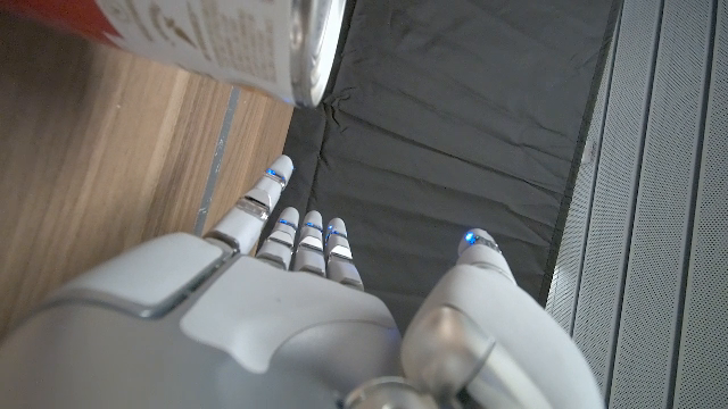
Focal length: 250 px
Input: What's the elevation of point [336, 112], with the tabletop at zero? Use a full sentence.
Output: Measured up from the tabletop, point [336, 112] is at 0.081 metres.
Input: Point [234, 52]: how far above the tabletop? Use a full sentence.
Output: Measured up from the tabletop, point [234, 52] is at 0.082 metres.
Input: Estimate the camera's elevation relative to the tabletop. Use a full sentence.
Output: The lens's height over the tabletop is 0.115 metres.
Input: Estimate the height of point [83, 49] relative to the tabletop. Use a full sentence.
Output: Measured up from the tabletop, point [83, 49] is at 0.000 metres.
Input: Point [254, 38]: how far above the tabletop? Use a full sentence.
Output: Measured up from the tabletop, point [254, 38] is at 0.088 metres.
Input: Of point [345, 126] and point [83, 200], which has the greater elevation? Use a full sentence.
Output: The one that's higher is point [345, 126].
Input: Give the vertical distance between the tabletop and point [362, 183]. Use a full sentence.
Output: Relative to the tabletop, the height of point [362, 183] is 0.185 metres.
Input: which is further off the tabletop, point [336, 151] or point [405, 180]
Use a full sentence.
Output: The one that's higher is point [405, 180].
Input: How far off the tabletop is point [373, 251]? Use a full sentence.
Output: Relative to the tabletop, the height of point [373, 251] is 0.257 metres.
